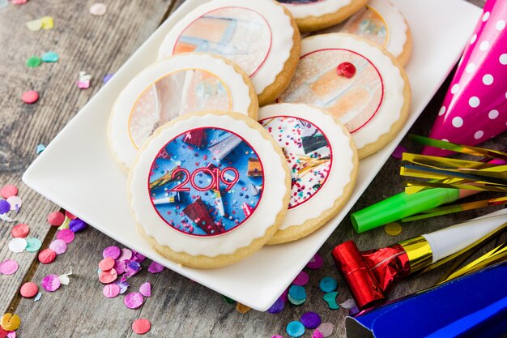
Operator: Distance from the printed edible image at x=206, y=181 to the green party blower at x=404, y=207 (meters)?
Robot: 0.096
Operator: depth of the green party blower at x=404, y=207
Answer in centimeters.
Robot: 50.7
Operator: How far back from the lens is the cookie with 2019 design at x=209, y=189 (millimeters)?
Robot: 484
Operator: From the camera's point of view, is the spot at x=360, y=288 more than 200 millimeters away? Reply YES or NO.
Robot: YES
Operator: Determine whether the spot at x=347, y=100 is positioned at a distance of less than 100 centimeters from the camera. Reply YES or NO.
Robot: YES
